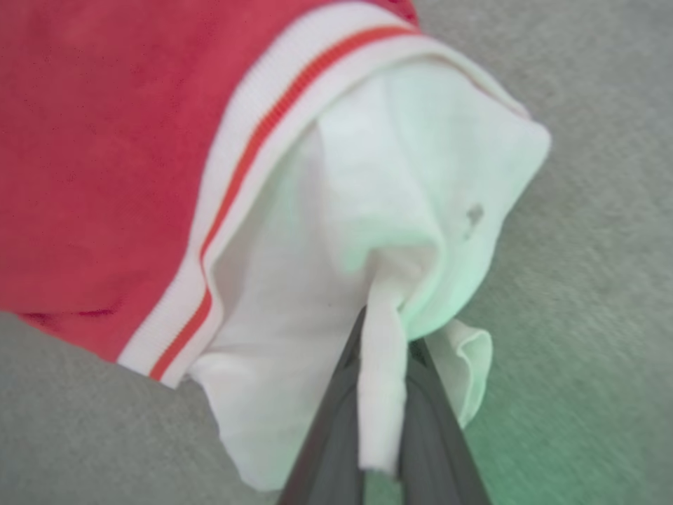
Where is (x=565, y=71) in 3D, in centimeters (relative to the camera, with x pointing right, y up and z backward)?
(7.8, 6.2, -10.9)

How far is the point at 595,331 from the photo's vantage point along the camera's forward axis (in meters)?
0.10

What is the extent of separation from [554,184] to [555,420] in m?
0.07

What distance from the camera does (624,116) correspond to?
10.6 centimetres

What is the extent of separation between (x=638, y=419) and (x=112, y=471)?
17.2 cm

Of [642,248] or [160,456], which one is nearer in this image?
[642,248]

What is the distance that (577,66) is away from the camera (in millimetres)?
109

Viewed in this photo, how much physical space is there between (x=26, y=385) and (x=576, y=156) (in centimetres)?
20.5

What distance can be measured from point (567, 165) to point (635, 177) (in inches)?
0.93

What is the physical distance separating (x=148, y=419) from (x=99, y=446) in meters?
0.02

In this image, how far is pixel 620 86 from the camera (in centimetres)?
10.7

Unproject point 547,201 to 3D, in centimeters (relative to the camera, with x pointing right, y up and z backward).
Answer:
(6.8, 1.6, -10.4)

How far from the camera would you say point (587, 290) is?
0.329ft

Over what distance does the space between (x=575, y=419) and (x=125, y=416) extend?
145 millimetres

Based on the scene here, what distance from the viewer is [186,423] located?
0.12 metres

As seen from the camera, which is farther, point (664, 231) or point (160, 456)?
point (160, 456)

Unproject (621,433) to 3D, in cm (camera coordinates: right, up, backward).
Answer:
(8.8, -5.6, -9.6)

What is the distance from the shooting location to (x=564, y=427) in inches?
3.86

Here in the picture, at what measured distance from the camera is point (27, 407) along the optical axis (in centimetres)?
12.9

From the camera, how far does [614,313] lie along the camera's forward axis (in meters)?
0.10

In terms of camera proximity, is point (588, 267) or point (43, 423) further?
point (43, 423)
